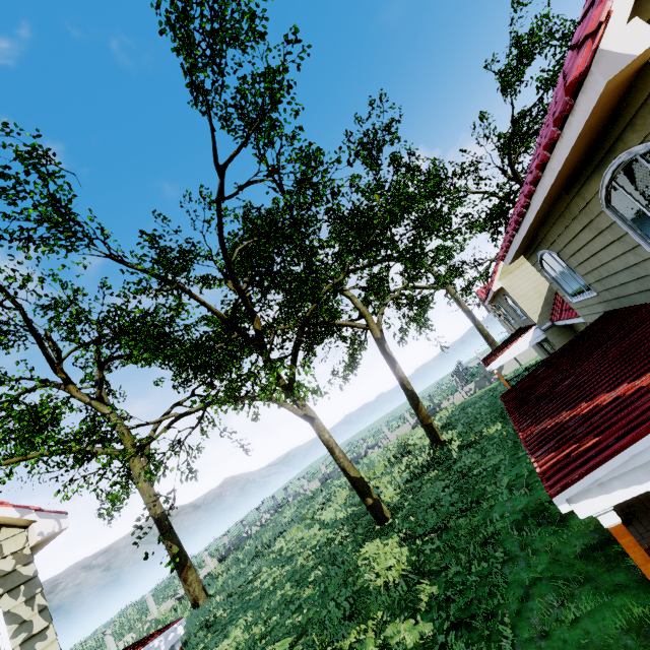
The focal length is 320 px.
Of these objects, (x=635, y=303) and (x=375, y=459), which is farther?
(x=375, y=459)

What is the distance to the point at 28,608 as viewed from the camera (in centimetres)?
509

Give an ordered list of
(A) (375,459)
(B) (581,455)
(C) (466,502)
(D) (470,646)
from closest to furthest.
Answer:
(B) (581,455) → (D) (470,646) → (C) (466,502) → (A) (375,459)

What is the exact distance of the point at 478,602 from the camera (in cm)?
737

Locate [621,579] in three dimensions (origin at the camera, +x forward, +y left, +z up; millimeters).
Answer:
(5812, -5295, -4550)

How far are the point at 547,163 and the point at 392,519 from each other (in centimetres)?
1543

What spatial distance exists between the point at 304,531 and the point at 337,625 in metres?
16.1

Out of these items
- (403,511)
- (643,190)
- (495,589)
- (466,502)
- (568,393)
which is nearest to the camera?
(643,190)

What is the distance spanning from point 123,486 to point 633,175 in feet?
125

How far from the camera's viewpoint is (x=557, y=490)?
3.29 m

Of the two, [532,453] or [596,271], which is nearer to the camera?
[532,453]

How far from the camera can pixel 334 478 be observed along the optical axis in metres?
37.0

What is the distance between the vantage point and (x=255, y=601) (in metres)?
16.8

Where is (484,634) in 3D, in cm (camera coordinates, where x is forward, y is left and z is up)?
(648, -319, -617)

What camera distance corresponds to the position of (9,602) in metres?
4.98

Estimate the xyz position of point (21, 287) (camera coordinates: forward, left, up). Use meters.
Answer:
(20.41, 19.04, 2.33)

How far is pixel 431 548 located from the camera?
35.4 ft

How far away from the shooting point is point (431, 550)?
10.7 m

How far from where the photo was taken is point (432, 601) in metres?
8.38

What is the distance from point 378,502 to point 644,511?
1125cm

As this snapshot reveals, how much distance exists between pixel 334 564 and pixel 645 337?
15.0 meters

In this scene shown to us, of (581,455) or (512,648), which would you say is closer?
(581,455)

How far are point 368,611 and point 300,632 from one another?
10.9 ft
